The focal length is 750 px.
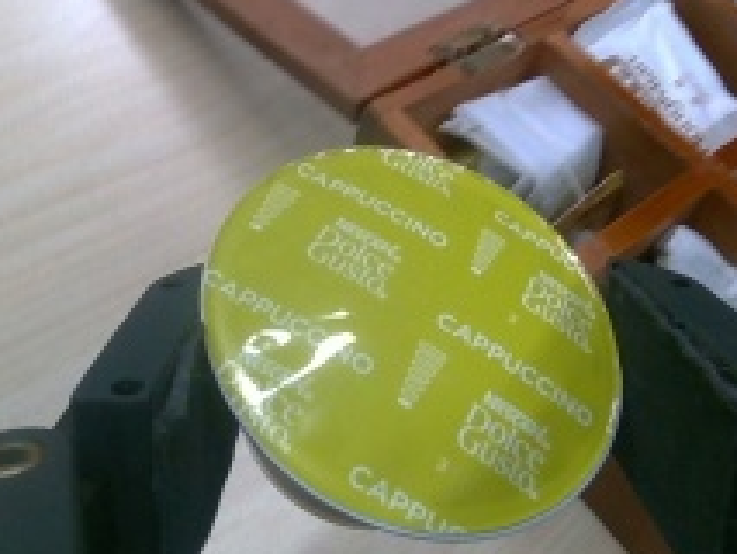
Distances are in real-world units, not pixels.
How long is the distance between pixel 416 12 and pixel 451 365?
0.23m

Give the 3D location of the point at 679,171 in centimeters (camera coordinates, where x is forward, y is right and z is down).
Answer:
(20.0, 8.2, -2.8)

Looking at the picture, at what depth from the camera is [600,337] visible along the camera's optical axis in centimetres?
9.4

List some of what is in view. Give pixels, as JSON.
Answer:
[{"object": "yellow-green cappuccino capsule", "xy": [410, 337]}]

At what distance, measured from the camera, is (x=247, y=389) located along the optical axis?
81 millimetres

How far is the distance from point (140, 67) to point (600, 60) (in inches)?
5.88

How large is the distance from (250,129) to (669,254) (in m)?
0.13

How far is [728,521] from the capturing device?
7.4 cm

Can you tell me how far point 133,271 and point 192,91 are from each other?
7.3 centimetres

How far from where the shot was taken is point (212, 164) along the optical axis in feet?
0.77

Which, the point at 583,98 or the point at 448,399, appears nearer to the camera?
the point at 448,399

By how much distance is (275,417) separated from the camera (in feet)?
0.26

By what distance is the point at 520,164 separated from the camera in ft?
0.63

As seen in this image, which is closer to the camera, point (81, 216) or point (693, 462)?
point (693, 462)

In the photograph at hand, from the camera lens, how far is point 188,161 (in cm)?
23.5

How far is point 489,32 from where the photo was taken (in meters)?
0.21

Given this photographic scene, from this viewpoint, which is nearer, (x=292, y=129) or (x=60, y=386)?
(x=60, y=386)

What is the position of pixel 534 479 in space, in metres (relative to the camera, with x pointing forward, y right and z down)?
(0.083, 0.018, 0.022)
